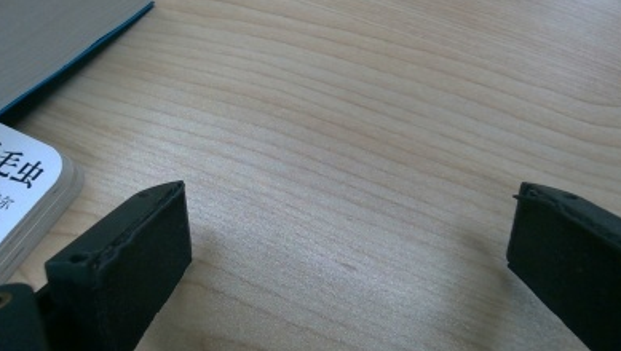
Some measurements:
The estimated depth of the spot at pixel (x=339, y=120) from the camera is 12cm.
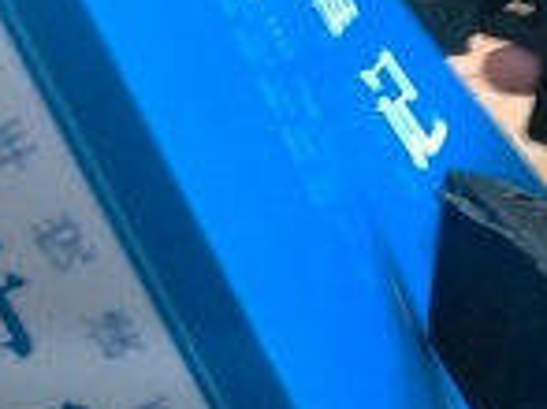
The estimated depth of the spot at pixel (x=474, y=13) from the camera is 21cm.
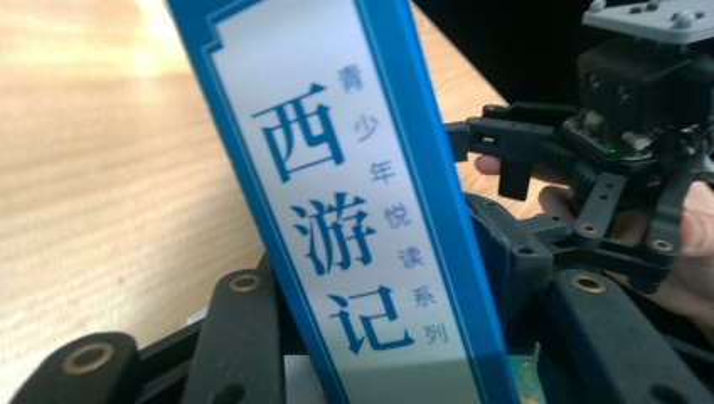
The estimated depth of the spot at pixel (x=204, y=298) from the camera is 17cm.
